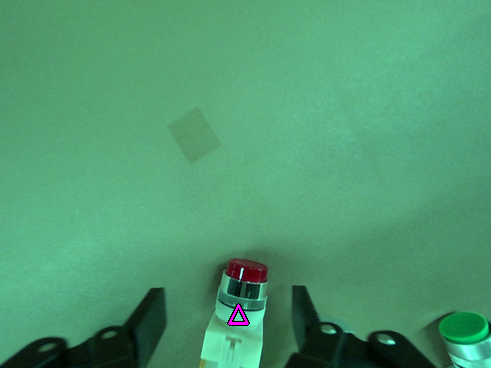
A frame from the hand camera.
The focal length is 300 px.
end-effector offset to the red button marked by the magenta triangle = Right by 0.01m, then down by 0.00m, then back by 0.01m
